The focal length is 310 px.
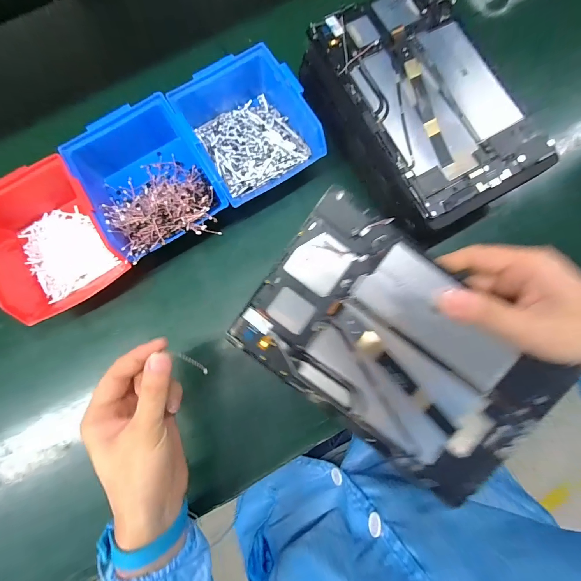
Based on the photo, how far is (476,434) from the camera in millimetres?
251

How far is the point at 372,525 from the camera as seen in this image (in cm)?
30.4

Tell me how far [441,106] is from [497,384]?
271 mm

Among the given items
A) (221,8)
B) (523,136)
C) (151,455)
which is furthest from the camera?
(221,8)

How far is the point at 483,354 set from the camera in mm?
239

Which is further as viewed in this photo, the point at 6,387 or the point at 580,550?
the point at 6,387

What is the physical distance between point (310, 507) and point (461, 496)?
224mm

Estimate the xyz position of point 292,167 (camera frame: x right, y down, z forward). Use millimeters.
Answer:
(2, -142, 358)

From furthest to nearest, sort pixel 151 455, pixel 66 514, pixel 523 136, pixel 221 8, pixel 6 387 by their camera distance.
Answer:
pixel 221 8
pixel 6 387
pixel 66 514
pixel 523 136
pixel 151 455

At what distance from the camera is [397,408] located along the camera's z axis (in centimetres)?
25.3

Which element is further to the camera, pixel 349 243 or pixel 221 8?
pixel 221 8

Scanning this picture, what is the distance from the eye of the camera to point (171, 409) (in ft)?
0.92

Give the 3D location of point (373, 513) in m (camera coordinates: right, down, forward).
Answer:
(0.082, 0.221, 0.307)

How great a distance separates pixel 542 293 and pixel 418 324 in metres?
0.08

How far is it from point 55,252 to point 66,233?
24mm

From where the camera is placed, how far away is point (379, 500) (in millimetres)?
327

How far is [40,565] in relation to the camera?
0.32 metres

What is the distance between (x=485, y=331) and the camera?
0.766ft

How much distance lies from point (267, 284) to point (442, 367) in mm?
156

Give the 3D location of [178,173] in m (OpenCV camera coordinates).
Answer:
(-0.133, -0.138, 0.368)

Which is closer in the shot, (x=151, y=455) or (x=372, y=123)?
(x=151, y=455)

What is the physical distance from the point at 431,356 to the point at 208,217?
247mm

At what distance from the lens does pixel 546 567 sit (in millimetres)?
226
